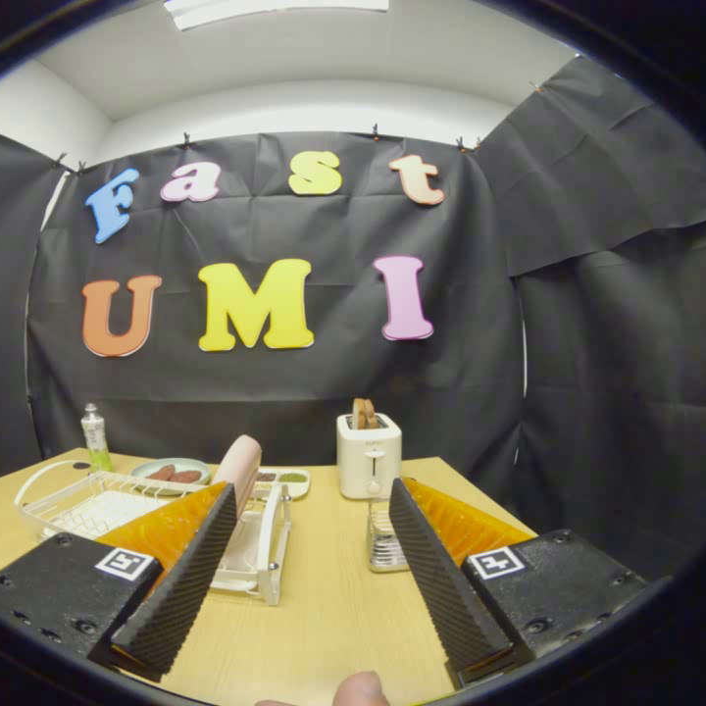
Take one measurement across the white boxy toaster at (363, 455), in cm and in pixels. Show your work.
Physical size ≈ 12.2 cm
Edge pixels: (337, 455), (401, 455)
Apparent size = 401 - 337 = 64 px
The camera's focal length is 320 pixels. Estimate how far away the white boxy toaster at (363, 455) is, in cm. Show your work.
Distance = focal length × physical size / apparent size = 320 × 12.2 / 64 = 61.0 cm
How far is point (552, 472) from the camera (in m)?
0.715
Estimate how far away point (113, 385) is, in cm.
85.9
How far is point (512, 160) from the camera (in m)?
0.720
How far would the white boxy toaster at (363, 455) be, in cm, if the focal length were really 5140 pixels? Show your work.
Distance = focal length × physical size / apparent size = 5140 × 12.2 / 64 = 979.8 cm
